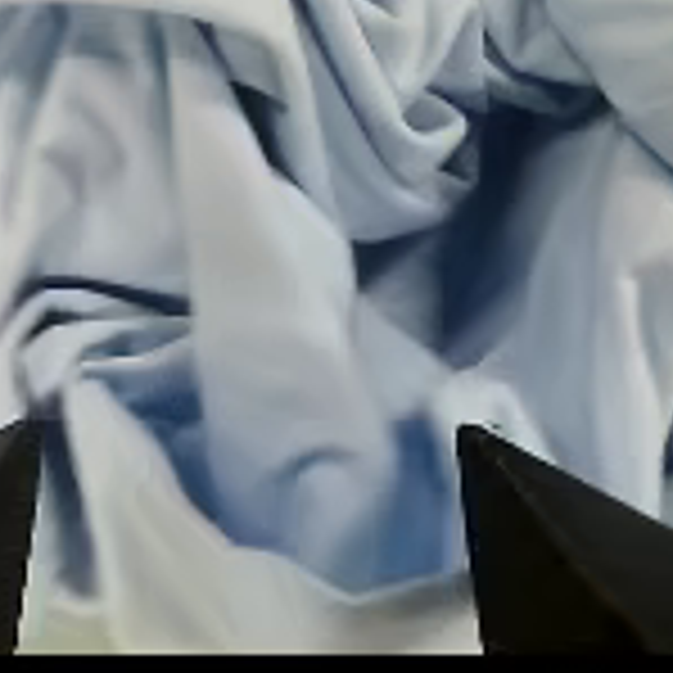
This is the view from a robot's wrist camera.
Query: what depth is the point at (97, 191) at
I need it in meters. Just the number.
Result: 0.267
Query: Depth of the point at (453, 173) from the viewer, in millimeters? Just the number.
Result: 284
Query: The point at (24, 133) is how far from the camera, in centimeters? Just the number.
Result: 26.5
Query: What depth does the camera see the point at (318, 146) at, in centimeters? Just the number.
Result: 26.5
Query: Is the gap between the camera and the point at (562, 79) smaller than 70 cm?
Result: Yes
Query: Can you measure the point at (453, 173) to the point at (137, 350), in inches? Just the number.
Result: 3.7
